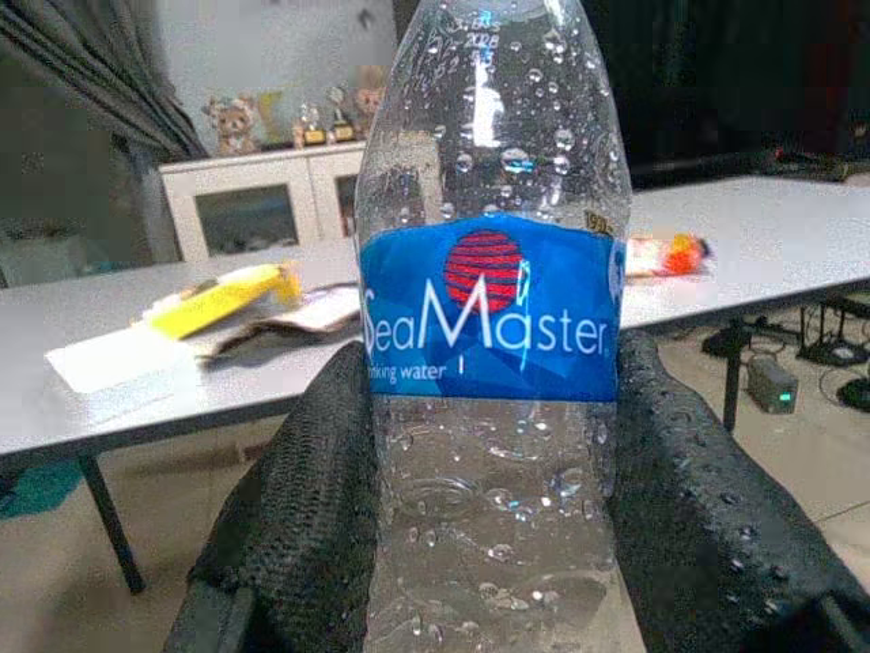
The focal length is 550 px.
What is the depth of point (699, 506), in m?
0.059
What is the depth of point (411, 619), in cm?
9.0
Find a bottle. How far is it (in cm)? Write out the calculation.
Position in the image: (494, 187)
Opposite edges: (364, 326), (617, 326)
Size in pixels = 617 − 364 = 253 px
True size ≈ 4.0 cm
Distance from the camera = focal length × true size ÷ size in pixels = 550 × 4.0 ÷ 253 = 8.7 cm
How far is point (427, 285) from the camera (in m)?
0.080
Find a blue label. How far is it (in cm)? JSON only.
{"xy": [494, 306], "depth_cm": 7.7}
